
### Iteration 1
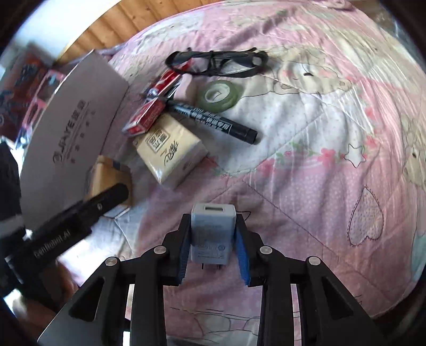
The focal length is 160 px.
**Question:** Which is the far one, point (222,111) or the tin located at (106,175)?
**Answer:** point (222,111)

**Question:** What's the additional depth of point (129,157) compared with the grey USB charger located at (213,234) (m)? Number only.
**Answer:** 0.088

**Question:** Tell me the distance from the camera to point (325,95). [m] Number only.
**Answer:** 0.136

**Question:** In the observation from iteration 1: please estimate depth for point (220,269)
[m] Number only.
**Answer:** 0.119

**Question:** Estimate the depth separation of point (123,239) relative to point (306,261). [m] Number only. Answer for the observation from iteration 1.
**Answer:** 0.093


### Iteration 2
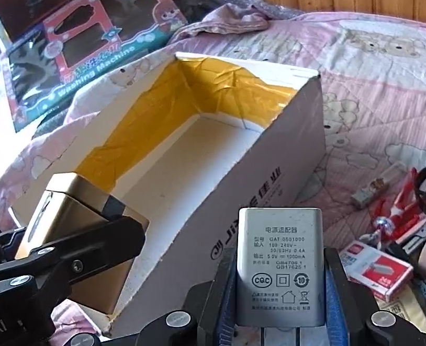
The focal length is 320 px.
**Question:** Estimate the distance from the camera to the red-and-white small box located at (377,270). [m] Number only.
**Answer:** 0.235

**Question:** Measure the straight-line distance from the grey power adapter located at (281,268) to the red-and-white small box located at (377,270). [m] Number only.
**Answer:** 0.182

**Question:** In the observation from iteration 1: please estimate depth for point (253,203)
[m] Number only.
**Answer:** 0.129

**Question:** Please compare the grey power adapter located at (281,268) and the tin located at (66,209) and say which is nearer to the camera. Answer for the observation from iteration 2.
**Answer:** grey power adapter

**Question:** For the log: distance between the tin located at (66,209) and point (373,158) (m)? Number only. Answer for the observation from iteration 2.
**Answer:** 0.349

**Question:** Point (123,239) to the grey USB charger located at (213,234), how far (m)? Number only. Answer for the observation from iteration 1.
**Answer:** 0.119

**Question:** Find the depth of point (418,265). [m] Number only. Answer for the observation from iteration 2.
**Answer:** 0.236

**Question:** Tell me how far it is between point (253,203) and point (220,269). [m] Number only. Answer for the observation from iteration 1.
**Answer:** 0.061

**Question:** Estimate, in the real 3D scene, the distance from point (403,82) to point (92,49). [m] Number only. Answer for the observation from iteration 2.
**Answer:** 0.667

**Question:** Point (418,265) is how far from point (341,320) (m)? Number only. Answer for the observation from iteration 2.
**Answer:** 0.223

